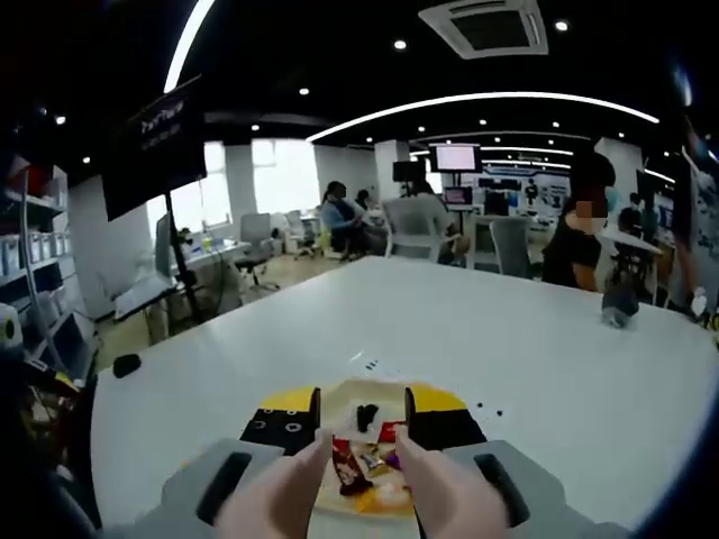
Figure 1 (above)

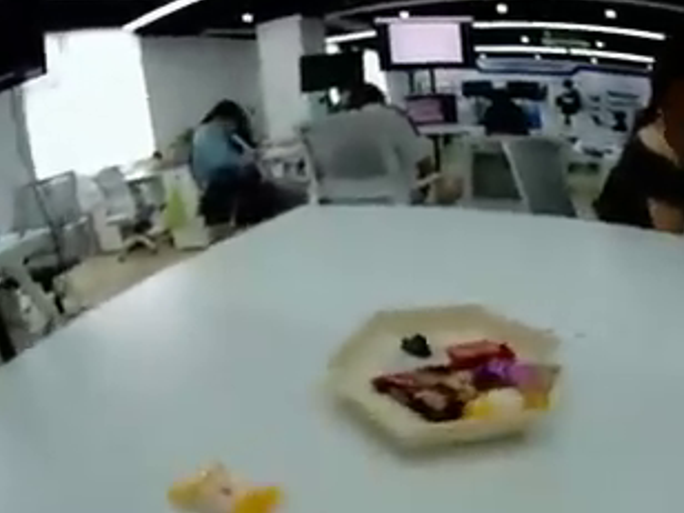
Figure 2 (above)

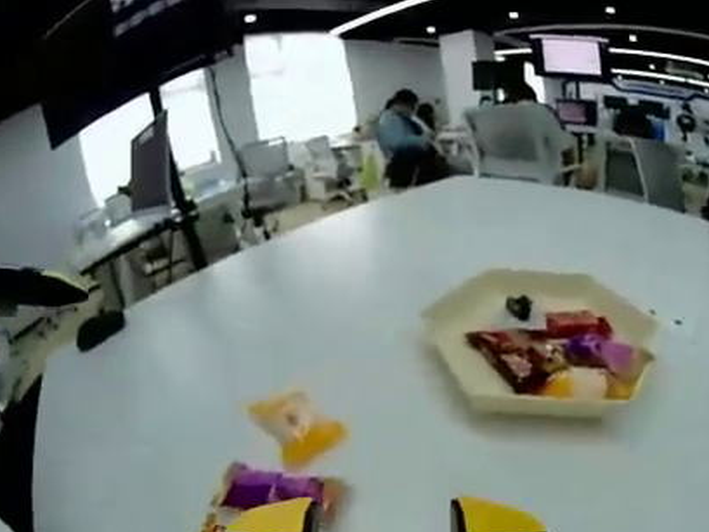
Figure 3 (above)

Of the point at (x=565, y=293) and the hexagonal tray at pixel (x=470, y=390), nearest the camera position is the hexagonal tray at pixel (x=470, y=390).
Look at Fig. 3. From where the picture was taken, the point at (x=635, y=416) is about 7.6 inches away.
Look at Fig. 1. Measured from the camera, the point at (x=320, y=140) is 202.9 inches away.
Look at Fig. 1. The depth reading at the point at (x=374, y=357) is 16.5 inches.
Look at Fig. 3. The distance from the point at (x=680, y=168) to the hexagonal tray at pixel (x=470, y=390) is 57.4 inches.
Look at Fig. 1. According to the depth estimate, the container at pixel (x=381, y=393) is 12.1 inches from the camera.
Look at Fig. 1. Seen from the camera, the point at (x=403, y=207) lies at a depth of 67.5 inches.
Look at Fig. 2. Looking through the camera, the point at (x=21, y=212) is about 101.2 inches away.
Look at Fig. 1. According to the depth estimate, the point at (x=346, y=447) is 9.0 inches from the camera.
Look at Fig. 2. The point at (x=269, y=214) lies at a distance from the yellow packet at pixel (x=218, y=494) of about 98.3 inches.
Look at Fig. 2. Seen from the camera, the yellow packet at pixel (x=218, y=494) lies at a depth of 10.7 inches.
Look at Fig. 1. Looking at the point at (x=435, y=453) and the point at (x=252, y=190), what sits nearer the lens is the point at (x=435, y=453).
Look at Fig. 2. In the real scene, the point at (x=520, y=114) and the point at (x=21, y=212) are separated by 114.6 inches, point to point.
